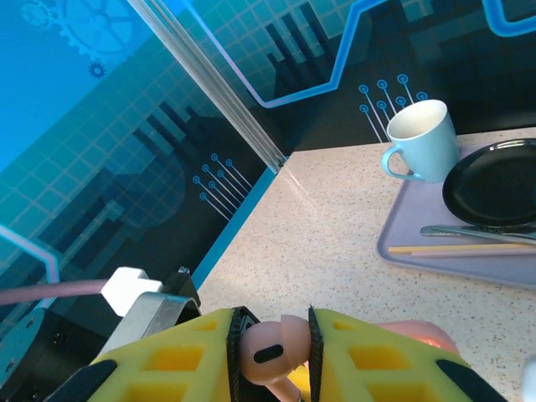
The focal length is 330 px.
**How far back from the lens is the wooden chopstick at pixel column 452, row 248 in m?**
Approx. 0.407 metres

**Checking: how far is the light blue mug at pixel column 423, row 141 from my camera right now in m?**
Approx. 0.440 metres

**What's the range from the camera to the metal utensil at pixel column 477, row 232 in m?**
Approx. 0.393 metres

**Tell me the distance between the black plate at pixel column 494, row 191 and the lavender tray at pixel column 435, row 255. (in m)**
Approx. 0.114 metres

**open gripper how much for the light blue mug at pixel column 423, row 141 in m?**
Approx. 0.098 metres

